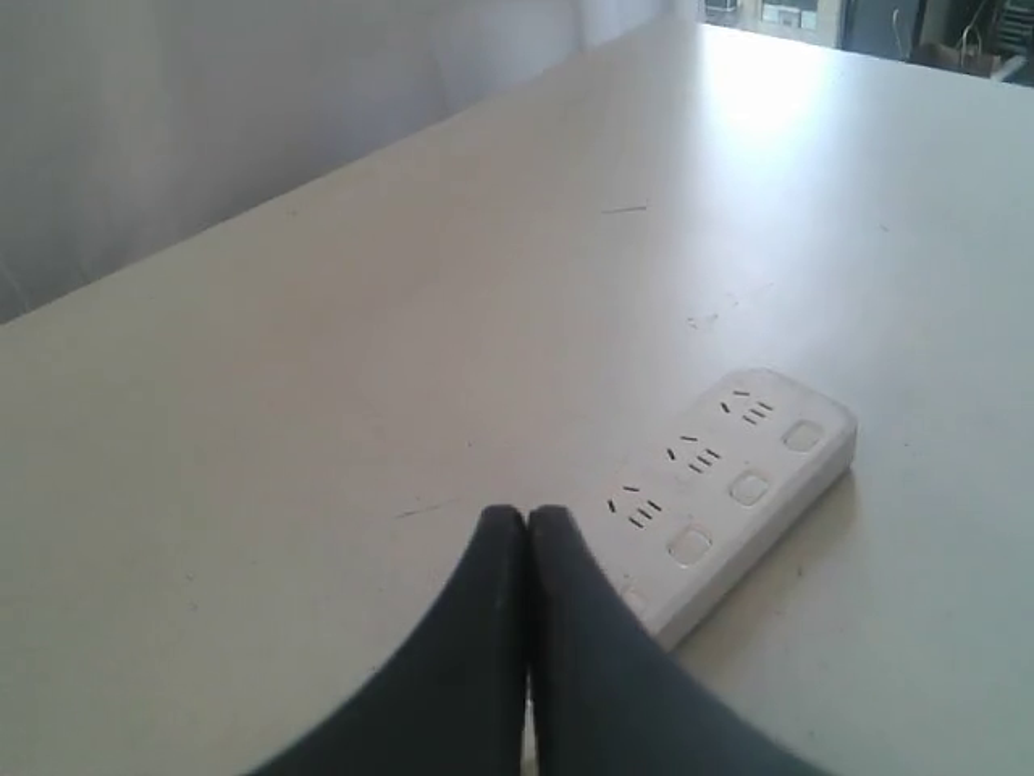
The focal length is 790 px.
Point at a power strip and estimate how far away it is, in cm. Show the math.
Location: (708, 497)
Edges: (671, 428), (770, 545)
Apparent size = √((770 - 671)² + (545 - 428)²) = 153 px
Real size ≈ 6.8 cm
Depth = focal length × real size / apparent size = 790 × 6.8 / 153 = 35.1 cm
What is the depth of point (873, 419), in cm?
40.6
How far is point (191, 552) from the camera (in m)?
0.40
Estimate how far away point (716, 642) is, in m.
0.32
